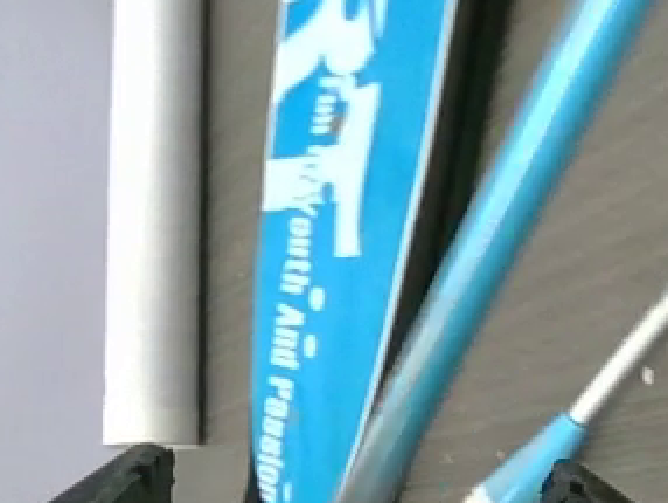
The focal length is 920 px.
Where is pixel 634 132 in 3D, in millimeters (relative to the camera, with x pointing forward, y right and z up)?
(307, 100, 39)

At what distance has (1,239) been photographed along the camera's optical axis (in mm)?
855

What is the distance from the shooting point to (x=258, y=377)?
495 mm

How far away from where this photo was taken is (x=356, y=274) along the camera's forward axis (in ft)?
1.409

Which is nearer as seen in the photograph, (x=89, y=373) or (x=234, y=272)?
(x=234, y=272)

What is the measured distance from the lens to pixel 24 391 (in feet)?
2.702

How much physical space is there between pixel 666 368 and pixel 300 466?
22.2cm

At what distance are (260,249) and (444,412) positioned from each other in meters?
0.166

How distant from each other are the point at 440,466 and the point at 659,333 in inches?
5.16

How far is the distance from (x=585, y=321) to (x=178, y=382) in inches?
14.87

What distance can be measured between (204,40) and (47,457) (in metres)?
0.390

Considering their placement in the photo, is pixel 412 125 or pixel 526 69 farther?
pixel 412 125

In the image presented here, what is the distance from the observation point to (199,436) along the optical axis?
0.640 m

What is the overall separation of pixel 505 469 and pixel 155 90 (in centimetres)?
45.1

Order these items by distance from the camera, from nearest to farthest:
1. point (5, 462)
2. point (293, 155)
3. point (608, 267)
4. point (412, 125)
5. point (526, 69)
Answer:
1. point (608, 267)
2. point (526, 69)
3. point (412, 125)
4. point (293, 155)
5. point (5, 462)

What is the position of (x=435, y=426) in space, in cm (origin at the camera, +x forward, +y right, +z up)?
(38.7, 4.4, -7.6)

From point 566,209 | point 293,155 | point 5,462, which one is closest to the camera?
point 566,209

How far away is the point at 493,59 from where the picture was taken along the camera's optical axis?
37.9 centimetres

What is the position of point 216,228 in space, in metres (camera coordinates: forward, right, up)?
(0.658, -0.083, 0.015)

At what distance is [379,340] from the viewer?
0.402 meters

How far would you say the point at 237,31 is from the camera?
0.659 metres

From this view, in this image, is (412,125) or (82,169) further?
(82,169)

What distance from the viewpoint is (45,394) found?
0.831 meters
